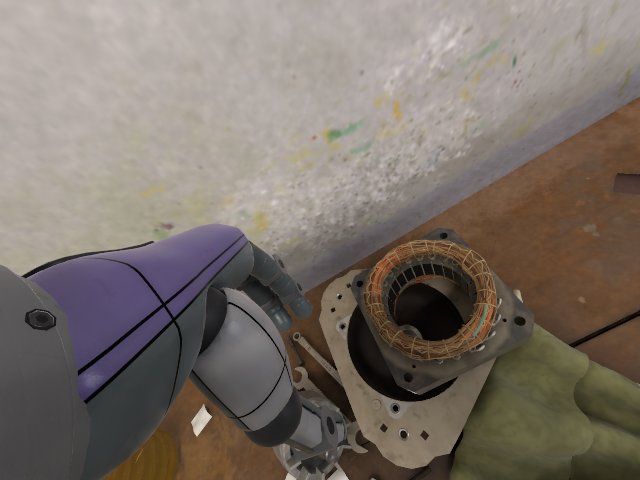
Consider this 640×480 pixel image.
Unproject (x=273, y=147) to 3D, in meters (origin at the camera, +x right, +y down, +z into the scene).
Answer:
(-0.045, -0.090, 0.272)

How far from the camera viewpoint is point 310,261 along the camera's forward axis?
16.43 inches

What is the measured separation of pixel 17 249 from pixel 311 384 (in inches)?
12.77

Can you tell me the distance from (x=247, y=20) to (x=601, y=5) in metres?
0.35

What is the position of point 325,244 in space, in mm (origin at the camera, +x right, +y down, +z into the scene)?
(8, 6, 401)

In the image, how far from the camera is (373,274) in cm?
25.2

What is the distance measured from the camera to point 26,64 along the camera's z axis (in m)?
0.18

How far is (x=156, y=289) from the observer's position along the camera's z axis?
6.6cm

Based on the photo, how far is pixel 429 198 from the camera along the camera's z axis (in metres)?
0.40

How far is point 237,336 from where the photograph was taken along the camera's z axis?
0.272 ft

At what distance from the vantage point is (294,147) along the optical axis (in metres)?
0.28

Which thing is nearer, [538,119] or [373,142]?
[373,142]

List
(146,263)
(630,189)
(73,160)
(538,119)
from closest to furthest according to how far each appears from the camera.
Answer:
(146,263), (73,160), (630,189), (538,119)

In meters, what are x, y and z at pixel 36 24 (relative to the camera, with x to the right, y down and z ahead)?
(-0.172, -0.131, 0.169)

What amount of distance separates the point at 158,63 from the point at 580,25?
0.41 metres

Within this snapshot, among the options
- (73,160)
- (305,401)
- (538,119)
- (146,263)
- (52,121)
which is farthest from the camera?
(538,119)

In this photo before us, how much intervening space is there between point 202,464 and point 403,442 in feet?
0.85

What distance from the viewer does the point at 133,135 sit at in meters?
0.23

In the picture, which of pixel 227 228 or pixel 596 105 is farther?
pixel 596 105

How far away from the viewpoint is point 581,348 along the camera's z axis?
0.24 m

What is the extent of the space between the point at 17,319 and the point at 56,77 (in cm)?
23.3

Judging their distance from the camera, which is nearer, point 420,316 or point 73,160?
point 73,160

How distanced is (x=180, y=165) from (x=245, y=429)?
23.4cm
